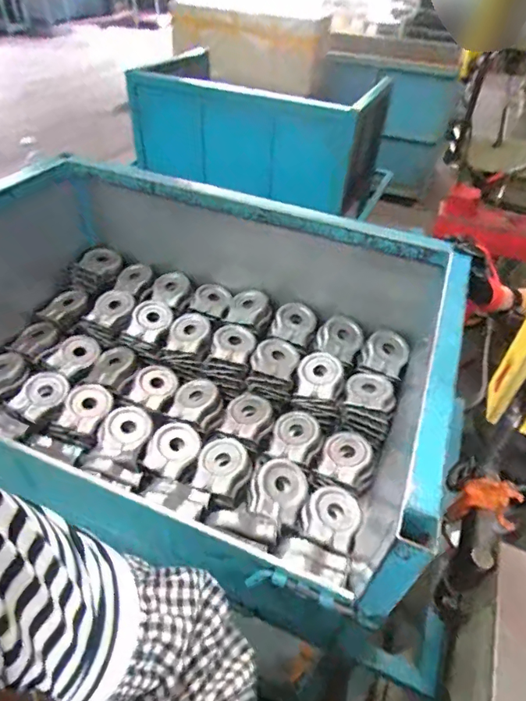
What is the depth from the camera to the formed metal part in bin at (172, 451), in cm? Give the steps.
Edges: (187, 424), (159, 477)
Real size across the line of sight ≈ 12.3 cm
Apparent size = √((187 − 159)² + (477 − 424)²) = 60 px
Focal length ≈ 440 px
Distance = focal length × real size ÷ apparent size = 440 × 12.3 ÷ 60 = 90.2 cm
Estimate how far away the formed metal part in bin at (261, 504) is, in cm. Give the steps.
Edges: (232, 533), (299, 467)
Real size across the line of sight ≈ 17.3 cm
Apparent size = √((299 − 232)² + (533 − 467)²) = 94 px
Distance = focal length × real size ÷ apparent size = 440 × 17.3 ÷ 94 = 81.0 cm
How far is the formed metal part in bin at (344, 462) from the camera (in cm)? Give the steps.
Edges: (321, 450), (371, 468)
Real size across the line of sight ≈ 10.9 cm
Apparent size = √((371 − 321)² + (468 − 450)²) = 53 px
Distance = focal length × real size ÷ apparent size = 440 × 10.9 ÷ 53 = 90.5 cm
